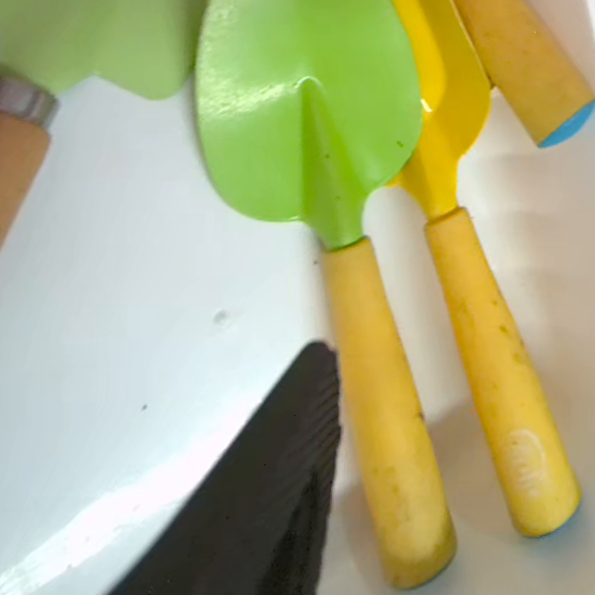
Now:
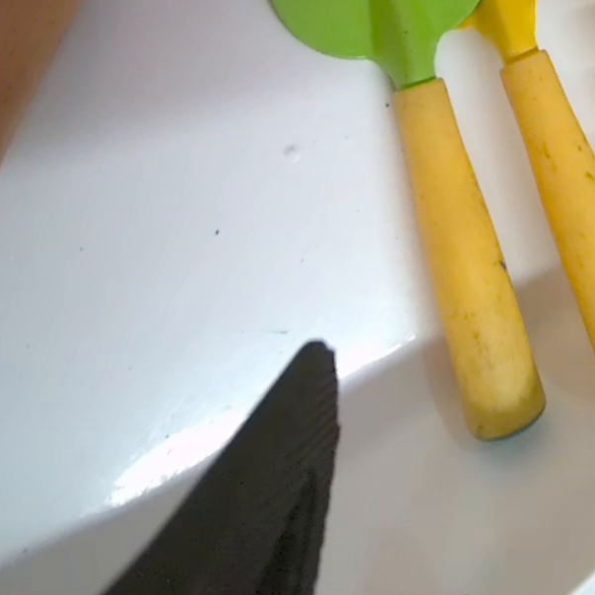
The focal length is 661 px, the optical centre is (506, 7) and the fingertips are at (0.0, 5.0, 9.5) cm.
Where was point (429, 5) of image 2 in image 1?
[361, 171]
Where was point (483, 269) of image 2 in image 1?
[403, 422]
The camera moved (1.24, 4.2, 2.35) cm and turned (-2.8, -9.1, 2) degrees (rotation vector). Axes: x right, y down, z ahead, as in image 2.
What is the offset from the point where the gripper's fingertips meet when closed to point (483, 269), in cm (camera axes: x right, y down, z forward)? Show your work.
Same point in image 1: (403, 422)
Lens distortion: small, but non-square pixels can throw off triangulation
Depth by eye ~ 19.4 cm
Right of the camera ~ -0.7 cm
Down from the camera ~ 7.2 cm
From the fingertips = (right, down, depth) - fingertips = (-0.7, 7.2, 19.4) - (0.0, 5.0, 9.5) = (-0.7, 2.2, 9.9) cm
Between the fingers? no
